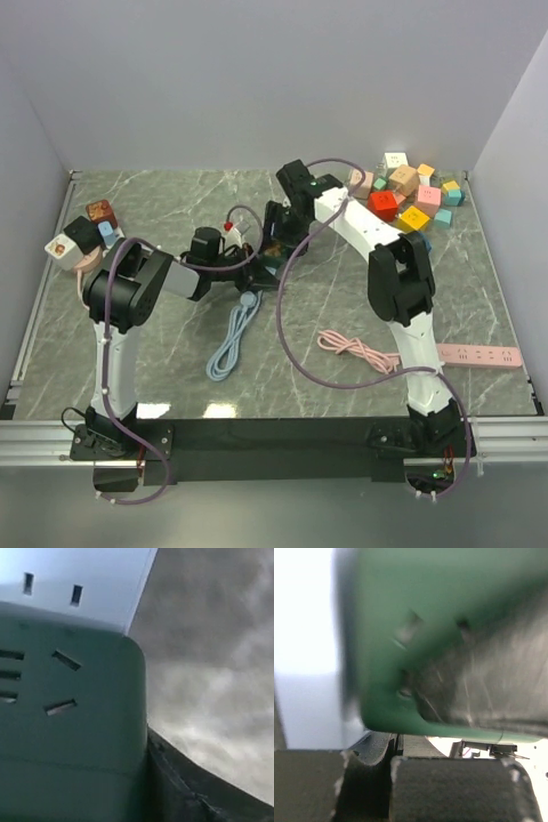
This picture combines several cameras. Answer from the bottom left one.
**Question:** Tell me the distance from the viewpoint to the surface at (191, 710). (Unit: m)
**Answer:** The depth of the surface at (191, 710) is 0.200 meters.

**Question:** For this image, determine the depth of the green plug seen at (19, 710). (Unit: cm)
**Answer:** From the lens, the green plug seen at (19, 710) is about 10.8 centimeters away.

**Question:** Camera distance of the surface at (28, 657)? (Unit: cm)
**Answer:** From the lens, the surface at (28, 657) is about 11.4 centimeters away.

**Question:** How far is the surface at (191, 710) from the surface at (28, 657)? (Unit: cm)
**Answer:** A straight line from the surface at (191, 710) to the surface at (28, 657) would be 9.9 centimeters long.

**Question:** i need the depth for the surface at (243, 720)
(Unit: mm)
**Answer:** The distance from the camera to the surface at (243, 720) is 196 millimeters.

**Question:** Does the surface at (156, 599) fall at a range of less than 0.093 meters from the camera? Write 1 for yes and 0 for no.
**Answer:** 0

